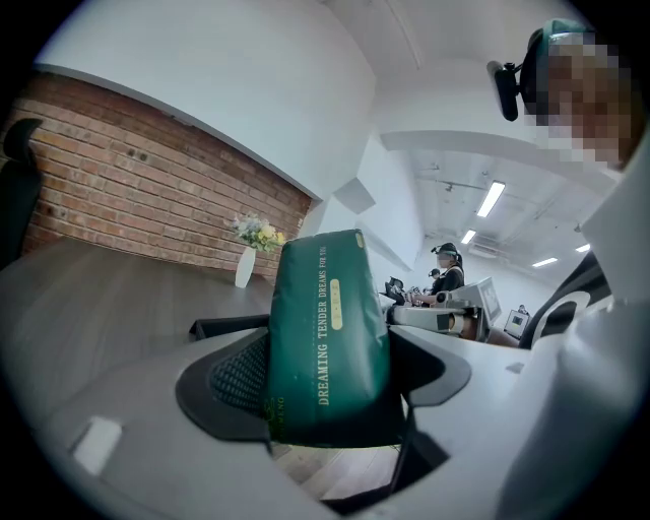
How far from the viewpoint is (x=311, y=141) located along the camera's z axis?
0.809 m

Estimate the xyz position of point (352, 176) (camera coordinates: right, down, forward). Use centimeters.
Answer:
(16.9, -52.5, 91.3)

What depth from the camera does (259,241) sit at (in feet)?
2.155

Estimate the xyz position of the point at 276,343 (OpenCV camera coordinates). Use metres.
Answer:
(-0.035, 0.061, 0.097)

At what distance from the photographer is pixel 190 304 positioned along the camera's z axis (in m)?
0.391

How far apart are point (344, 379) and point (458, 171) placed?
2975 mm

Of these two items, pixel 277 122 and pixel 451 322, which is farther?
pixel 277 122

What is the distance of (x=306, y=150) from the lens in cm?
81.0

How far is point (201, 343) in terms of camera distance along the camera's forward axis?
73 millimetres

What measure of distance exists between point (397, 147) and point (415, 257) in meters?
3.698

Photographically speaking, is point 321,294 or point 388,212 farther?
point 388,212

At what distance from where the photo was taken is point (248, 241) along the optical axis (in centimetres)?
65.7

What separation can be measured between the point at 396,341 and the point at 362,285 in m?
0.047

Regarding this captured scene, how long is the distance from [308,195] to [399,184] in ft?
5.112

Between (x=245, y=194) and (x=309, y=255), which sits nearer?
(x=309, y=255)

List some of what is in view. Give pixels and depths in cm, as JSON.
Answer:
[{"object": "packet", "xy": [327, 335], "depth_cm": 9.6}]

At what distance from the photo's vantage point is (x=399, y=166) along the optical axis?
1807 mm

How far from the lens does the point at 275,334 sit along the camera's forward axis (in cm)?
10.0
